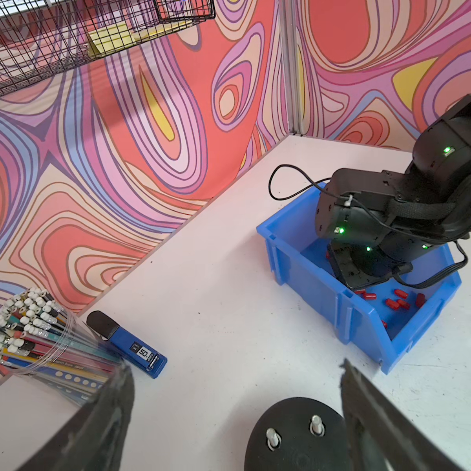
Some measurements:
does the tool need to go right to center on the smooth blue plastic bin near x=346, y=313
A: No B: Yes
B
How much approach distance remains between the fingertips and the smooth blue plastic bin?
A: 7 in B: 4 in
A
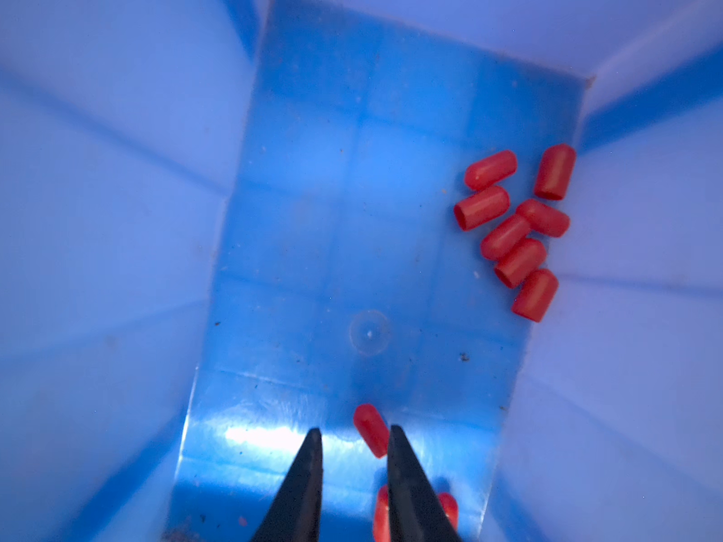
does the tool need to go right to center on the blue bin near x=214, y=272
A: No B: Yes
A
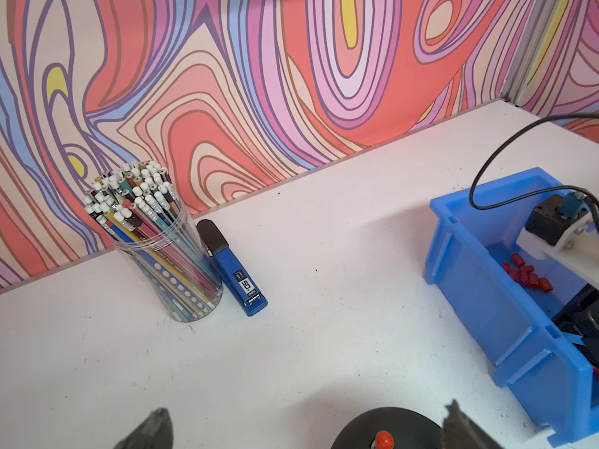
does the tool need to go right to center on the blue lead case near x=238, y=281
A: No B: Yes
A
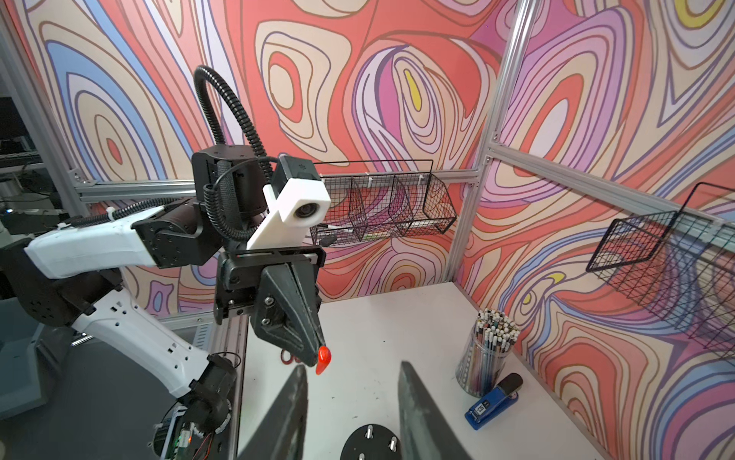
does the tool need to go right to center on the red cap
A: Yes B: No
B
